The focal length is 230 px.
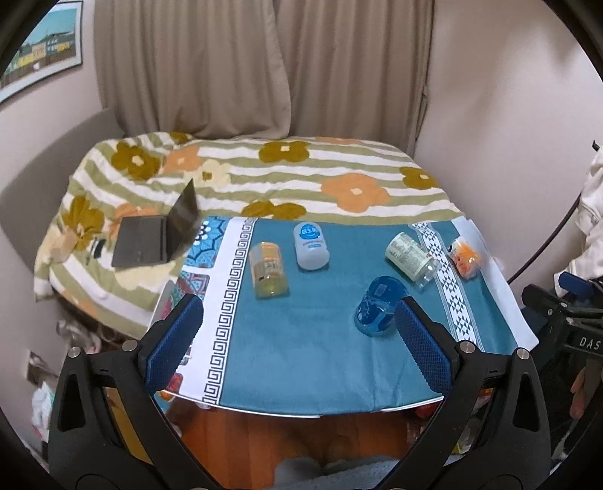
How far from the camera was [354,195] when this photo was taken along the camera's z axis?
0.943 metres

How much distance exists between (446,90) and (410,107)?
1.168 ft

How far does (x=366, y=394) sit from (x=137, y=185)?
117.4 centimetres

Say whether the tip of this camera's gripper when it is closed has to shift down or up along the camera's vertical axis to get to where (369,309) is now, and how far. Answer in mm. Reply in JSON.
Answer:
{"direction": "down", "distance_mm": 78}

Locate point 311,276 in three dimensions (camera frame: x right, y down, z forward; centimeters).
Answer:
(2.2, 8.3, 43.0)

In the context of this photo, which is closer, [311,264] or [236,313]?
[236,313]

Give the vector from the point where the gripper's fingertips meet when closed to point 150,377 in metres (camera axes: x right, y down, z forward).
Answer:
(-0.050, 0.014, -0.076)

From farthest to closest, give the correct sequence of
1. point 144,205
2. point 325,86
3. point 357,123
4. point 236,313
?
point 357,123
point 325,86
point 144,205
point 236,313

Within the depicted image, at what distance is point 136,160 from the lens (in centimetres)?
97.5

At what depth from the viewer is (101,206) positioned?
0.739 meters

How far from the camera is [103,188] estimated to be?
787 mm

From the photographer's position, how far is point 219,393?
0.263 metres

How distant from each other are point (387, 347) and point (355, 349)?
5.4cm

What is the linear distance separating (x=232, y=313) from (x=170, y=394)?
0.184 metres

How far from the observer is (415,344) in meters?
0.085

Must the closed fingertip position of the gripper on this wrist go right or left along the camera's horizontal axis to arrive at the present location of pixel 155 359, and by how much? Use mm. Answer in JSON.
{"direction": "left", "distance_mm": 51}

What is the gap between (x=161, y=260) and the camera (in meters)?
0.666

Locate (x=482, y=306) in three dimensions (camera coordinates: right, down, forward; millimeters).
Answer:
(390, 160, 366)

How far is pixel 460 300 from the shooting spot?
382mm

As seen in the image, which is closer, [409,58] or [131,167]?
[131,167]

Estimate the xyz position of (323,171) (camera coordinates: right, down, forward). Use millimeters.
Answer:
(111, -281, 1052)

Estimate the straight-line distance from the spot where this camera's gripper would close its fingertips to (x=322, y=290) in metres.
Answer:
0.289

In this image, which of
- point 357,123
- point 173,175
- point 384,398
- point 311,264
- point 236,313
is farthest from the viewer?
point 357,123

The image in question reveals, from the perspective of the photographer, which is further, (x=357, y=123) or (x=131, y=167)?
(x=357, y=123)

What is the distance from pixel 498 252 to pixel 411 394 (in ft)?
2.867

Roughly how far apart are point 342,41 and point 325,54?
14.2 centimetres

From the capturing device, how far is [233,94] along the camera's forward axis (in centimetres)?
119.7
